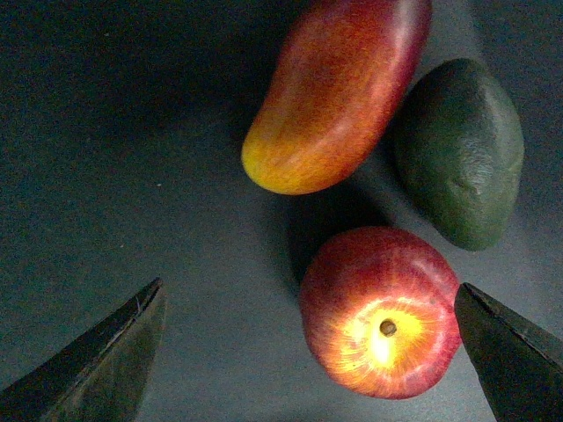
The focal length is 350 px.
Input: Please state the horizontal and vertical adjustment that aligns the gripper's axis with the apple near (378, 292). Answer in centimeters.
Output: It's 3 cm to the right and 3 cm down in the gripper's frame.
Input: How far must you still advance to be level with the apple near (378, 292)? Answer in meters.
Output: 0.03 m or so.
